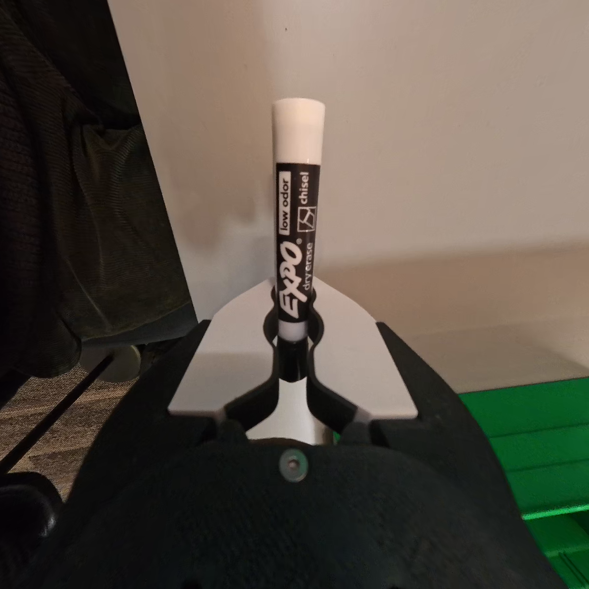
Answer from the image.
Using depth, how far is the pale tabletop @ [446, 302] from the spot at pixel [54, 60]? 358 millimeters
The spot at pixel [148, 106] is how far from the black-labelled white marker @ [298, 217]? 122 millimeters
1600 millimeters: is the spot at pixel [46, 401] farther than that from the camera? no
Tell me the distance from the viewpoint to the pale tabletop @ [446, 302]. 204 millimeters
Between the black-labelled white marker @ [298, 217] and the spot at pixel [54, 60], which is further from where the shot was taken? the spot at pixel [54, 60]
